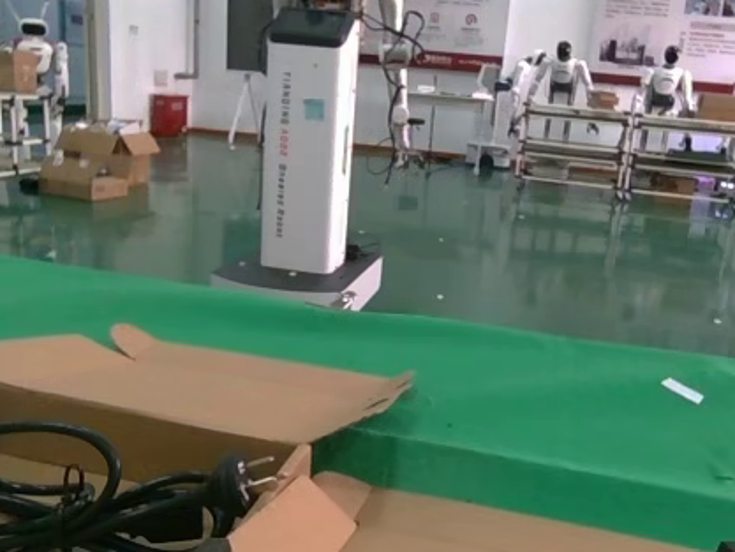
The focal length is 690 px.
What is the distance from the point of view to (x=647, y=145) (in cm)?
578.2

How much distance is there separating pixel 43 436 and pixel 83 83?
656.7 centimetres

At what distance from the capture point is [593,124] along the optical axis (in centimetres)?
591.5

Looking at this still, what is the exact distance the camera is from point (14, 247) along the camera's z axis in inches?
148.22

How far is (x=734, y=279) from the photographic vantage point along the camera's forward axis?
3.84 m

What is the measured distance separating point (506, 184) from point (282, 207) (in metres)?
3.67

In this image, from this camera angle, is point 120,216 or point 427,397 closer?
point 427,397

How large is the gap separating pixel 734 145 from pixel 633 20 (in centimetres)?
145.7

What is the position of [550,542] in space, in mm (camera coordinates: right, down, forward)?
(117, 170, 432)

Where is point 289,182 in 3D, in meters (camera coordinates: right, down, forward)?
(-0.285, -0.349, 2.608)

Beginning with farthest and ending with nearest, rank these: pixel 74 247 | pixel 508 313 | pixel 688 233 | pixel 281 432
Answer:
1. pixel 688 233
2. pixel 74 247
3. pixel 508 313
4. pixel 281 432

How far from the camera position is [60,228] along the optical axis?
13.584ft

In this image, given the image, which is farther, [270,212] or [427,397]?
[270,212]

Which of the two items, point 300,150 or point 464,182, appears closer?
point 300,150

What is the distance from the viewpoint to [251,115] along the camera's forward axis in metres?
6.94

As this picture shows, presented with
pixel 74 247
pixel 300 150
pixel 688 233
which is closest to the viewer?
pixel 300 150

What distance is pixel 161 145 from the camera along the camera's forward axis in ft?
22.34

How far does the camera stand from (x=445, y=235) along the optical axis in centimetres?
441.2

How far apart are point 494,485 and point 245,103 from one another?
684.0 cm

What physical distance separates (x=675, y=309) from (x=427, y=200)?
2362 millimetres

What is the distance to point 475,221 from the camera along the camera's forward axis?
15.555ft

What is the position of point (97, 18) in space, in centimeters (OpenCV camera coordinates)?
(-238.6, -228.8, 627.7)

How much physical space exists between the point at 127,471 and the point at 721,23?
670.6cm
